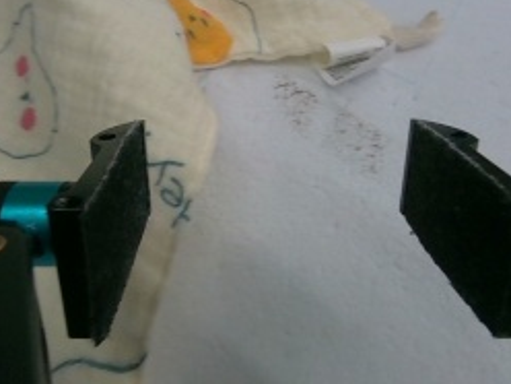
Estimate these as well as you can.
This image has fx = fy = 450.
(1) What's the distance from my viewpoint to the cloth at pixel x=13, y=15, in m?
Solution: 0.180 meters.
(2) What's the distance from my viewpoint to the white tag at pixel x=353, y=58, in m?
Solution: 0.193 meters.
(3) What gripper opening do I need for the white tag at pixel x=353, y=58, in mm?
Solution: 14 millimeters.
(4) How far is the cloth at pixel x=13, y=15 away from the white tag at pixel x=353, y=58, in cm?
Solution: 14.2 centimeters.
